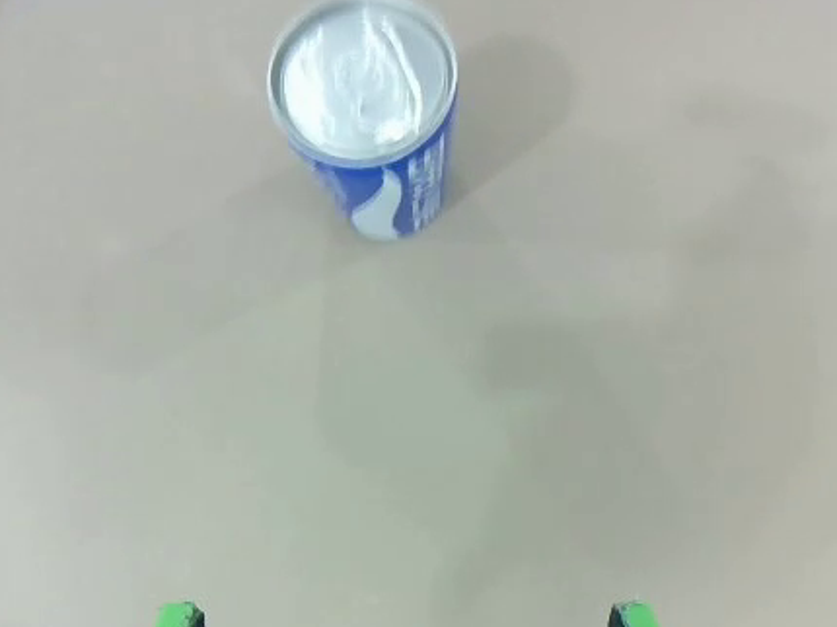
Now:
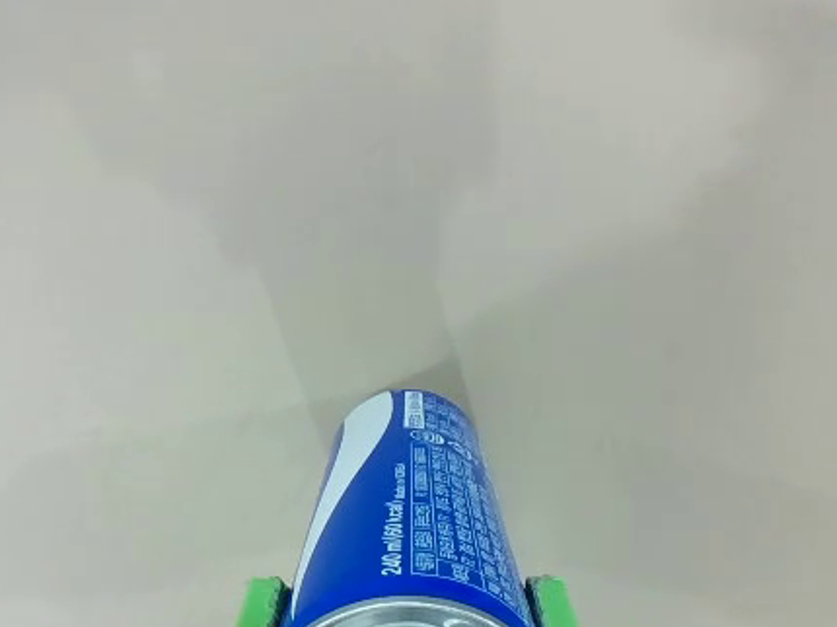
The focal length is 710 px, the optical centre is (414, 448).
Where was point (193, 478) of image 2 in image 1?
[231, 247]
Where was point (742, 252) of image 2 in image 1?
[581, 1]
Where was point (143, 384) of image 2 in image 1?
[185, 187]
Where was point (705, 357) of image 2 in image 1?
[582, 71]
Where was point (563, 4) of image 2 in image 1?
out of view
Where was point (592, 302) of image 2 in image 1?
[487, 53]
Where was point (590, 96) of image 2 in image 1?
out of view
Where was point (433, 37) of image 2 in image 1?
out of view
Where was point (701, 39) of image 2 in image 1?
out of view
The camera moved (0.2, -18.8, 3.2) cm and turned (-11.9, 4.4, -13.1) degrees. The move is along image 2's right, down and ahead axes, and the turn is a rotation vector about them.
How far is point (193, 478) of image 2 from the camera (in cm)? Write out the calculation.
In image 1: (231, 247)
Lens distortion: too large to triangulate
Estimated depth ≈ 25.2 cm
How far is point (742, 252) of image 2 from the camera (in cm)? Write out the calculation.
In image 1: (581, 1)
Lens distortion: too large to triangulate
Estimated depth ≈ 22.2 cm
